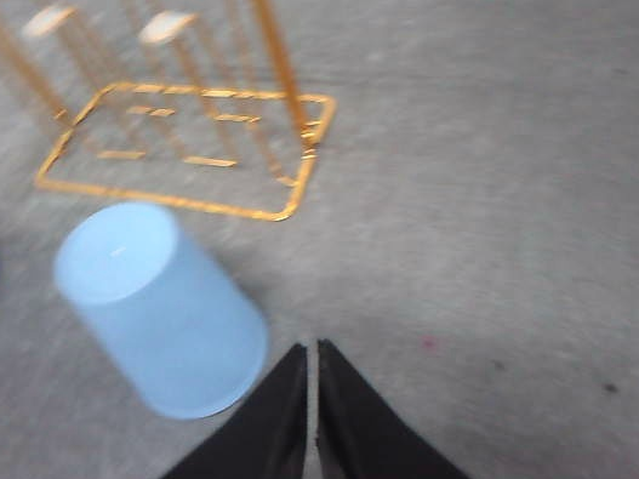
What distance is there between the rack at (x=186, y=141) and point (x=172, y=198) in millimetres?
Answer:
62
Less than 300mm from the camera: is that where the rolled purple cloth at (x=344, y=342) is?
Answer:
no rolled purple cloth in this image
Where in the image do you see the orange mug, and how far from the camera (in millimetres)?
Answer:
not found
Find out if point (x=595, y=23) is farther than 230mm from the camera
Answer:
yep
